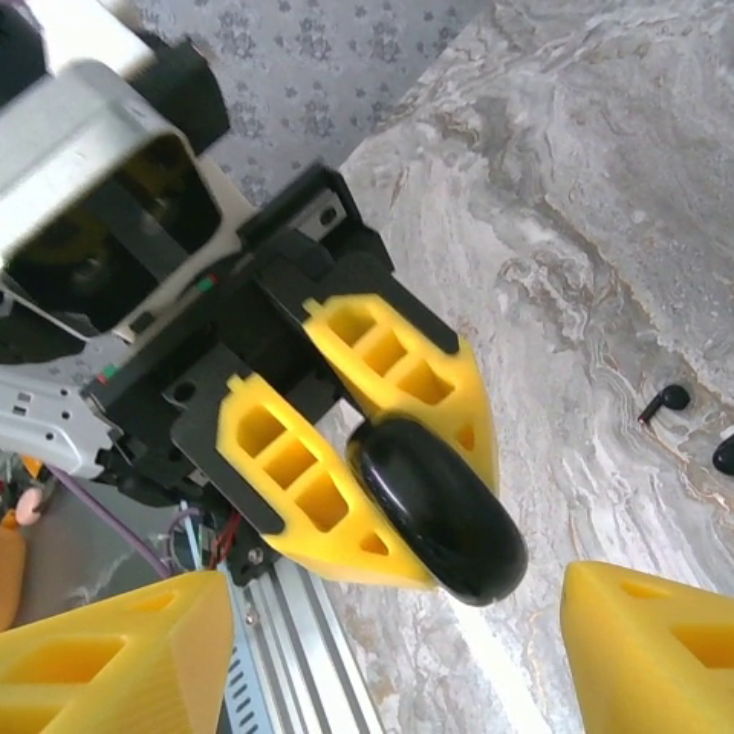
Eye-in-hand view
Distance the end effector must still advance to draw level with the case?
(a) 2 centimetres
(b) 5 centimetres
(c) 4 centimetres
a
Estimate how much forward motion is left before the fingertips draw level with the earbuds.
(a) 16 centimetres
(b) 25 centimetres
b
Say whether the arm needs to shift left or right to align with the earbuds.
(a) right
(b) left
a
